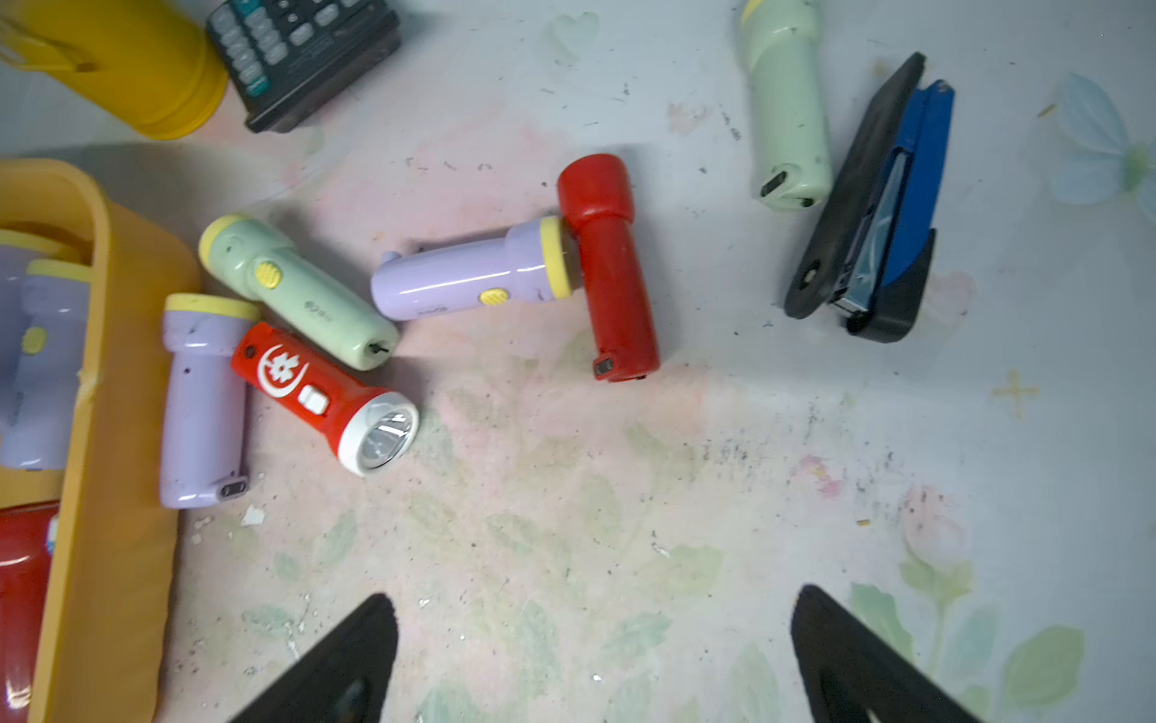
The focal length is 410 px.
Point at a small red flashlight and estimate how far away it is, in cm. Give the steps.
Location: (596, 199)
Edges: (588, 156), (626, 380)
Apparent span = √((626 − 588)² + (380 − 156)²) = 227 px
Real span ≈ 12.4 cm
Depth = focal length × real span ÷ apparent span = 410 × 12.4 ÷ 227 = 22.4 cm
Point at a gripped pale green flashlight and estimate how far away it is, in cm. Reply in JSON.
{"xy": [250, 257], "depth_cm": 24.9}
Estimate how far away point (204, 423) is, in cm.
24.7
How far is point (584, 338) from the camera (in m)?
0.270
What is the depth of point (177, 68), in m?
0.282
